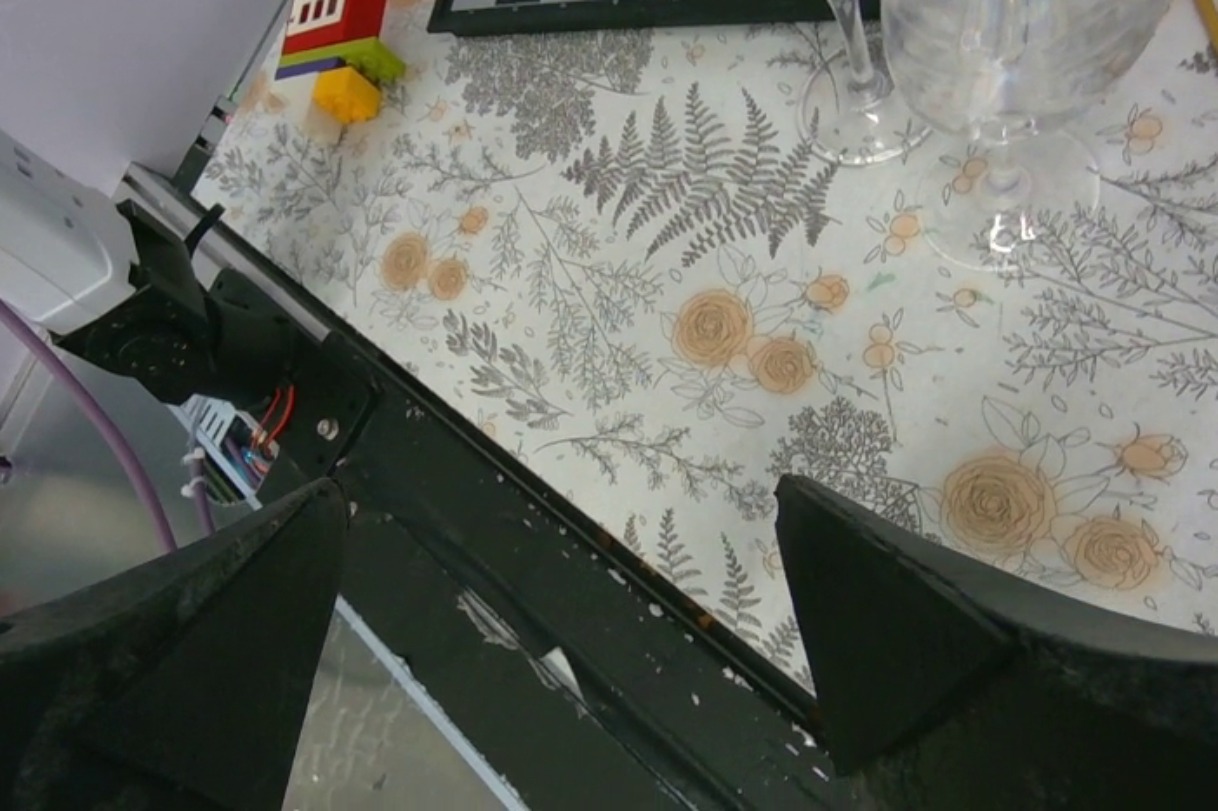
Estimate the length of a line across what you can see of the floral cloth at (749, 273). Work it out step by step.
Physical size ≈ 30.8 cm
Edges: (740, 634), (756, 28)
Size in pixels = √((756 - 740)² + (634 - 28)²) = 606 px
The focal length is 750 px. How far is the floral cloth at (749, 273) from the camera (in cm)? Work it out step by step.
Distance from the camera = focal length × physical size / size in pixels = 750 × 30.8 / 606 = 38.1 cm
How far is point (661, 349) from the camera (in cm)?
38.6
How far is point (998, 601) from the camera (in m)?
0.08
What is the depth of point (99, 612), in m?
0.08
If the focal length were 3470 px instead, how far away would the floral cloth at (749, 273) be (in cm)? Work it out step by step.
Distance from the camera = focal length × physical size / size in pixels = 3470 × 30.8 / 606 = 176.4 cm
